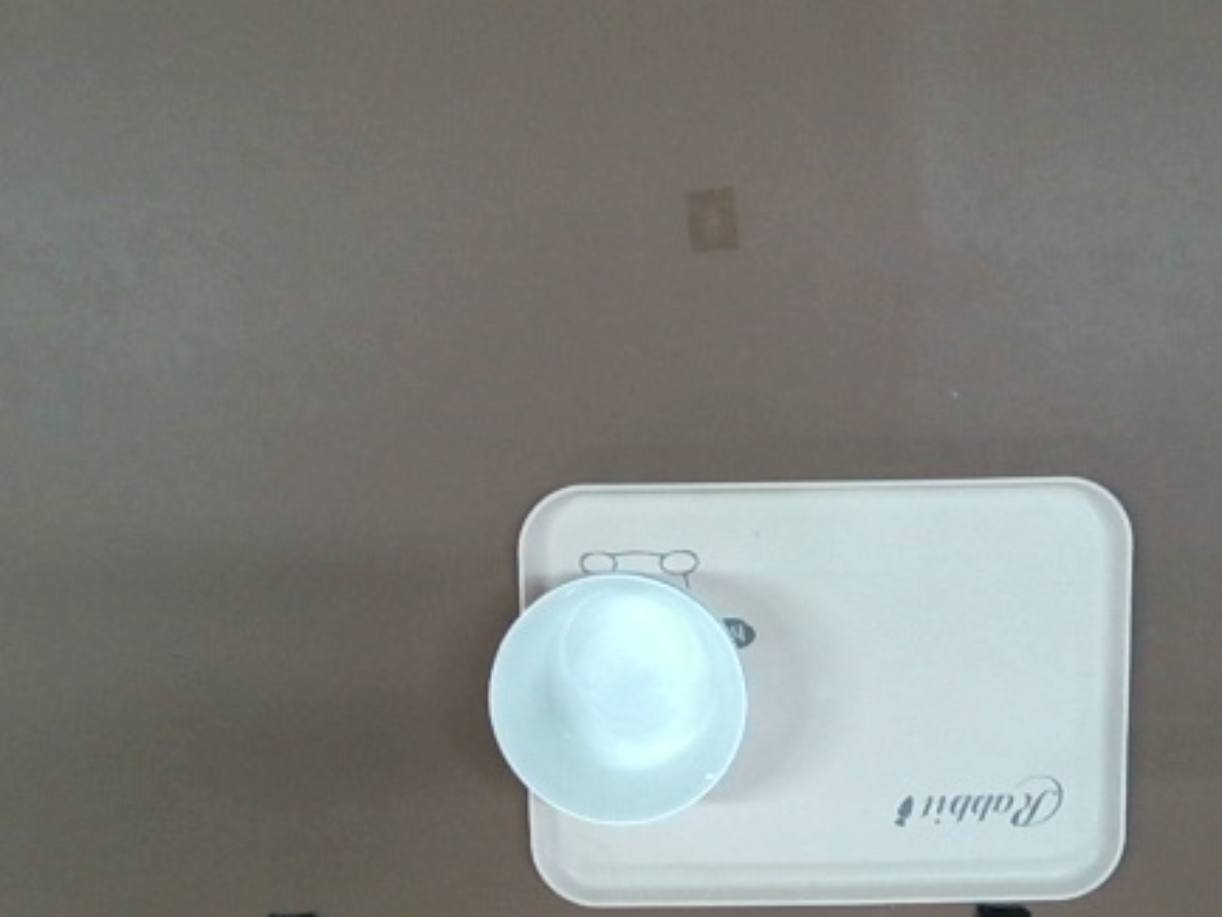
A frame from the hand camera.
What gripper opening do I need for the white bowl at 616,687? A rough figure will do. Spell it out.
twelve centimetres

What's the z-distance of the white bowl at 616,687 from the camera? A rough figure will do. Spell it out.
fifty-four centimetres

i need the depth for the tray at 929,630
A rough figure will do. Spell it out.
fifty-six centimetres

